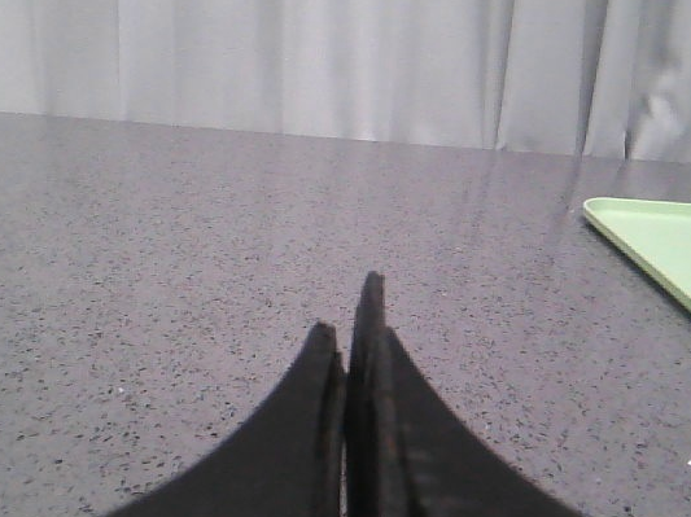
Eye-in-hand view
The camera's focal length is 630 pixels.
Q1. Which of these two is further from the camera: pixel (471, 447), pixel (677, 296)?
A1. Pixel (677, 296)

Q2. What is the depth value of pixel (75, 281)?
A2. 36.1cm

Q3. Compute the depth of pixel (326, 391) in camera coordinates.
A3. 9.7cm

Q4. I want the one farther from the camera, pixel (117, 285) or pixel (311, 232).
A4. Pixel (311, 232)

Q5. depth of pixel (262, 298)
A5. 35.8cm

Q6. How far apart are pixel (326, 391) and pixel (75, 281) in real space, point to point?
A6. 30.2cm

